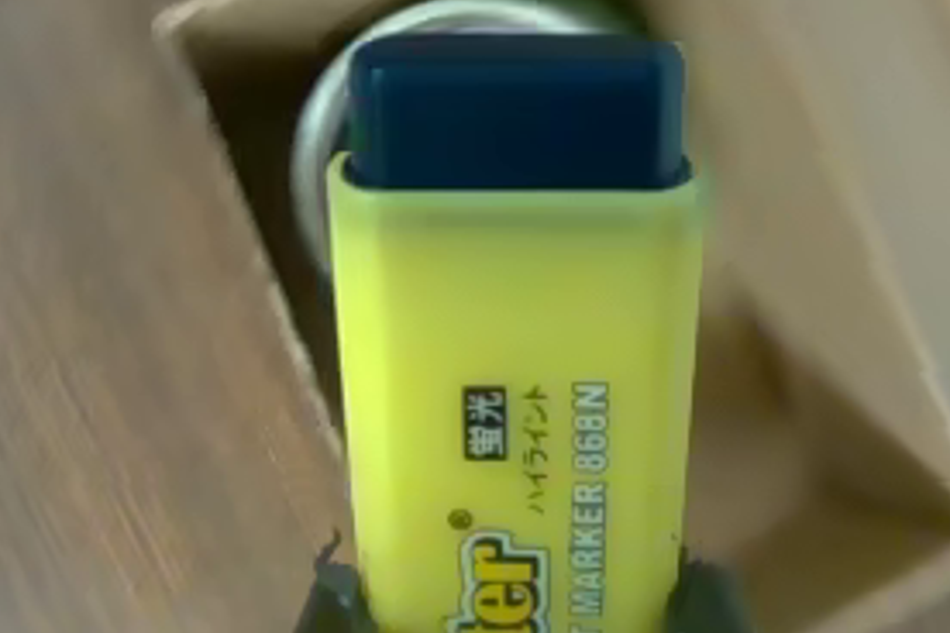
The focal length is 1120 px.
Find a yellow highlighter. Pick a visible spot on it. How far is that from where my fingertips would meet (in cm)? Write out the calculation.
Where the fingertips would meet: at (524, 626), depth: about 9.5 cm
Yellow highlighter: at (518, 208), depth: about 7.1 cm
Ahead = object depth - fingertip depth = 7.1 - 9.5 = -2.4 cm
Right of the fingertips: about 0.0 cm
Down from the fingertips: about -3.5 cm
Straight-line distance = sqrt(ahead^2 + right^2 + down^2) = sqrt((-2.4)^2 + 0.0^2 + (-3.5)^2) = 4.2 cm
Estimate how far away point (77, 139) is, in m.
0.337
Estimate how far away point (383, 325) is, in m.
0.073
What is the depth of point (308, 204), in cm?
31.1
